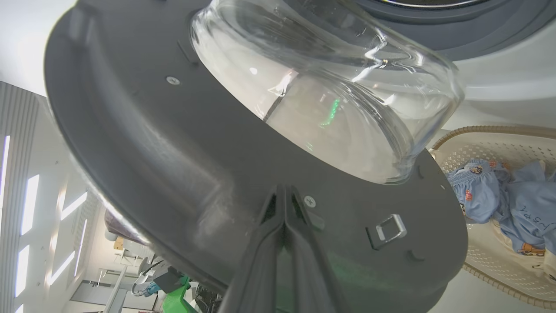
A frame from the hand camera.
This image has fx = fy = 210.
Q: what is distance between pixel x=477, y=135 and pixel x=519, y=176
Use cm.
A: Approximately 9.3 cm.
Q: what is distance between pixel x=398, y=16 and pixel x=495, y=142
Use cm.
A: Approximately 28.2 cm.
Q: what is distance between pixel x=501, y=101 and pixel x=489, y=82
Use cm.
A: Approximately 3.5 cm.
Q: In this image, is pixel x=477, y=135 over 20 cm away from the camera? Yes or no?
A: Yes.
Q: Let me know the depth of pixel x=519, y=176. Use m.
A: Approximately 0.346 m.
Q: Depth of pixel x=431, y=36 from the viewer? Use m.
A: Approximately 0.286 m.
